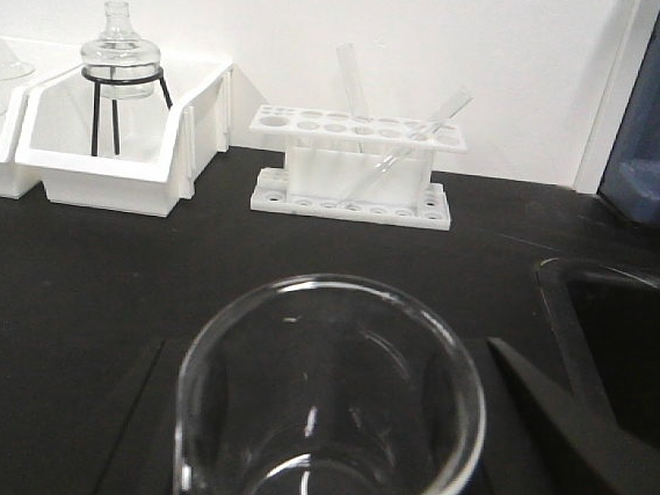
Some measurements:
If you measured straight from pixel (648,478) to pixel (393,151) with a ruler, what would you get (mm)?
551 mm
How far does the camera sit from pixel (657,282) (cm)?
57.3 cm
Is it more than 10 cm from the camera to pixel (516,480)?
no
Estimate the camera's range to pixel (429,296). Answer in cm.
52.4 cm
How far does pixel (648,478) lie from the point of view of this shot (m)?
0.070 m
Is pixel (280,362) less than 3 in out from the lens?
no
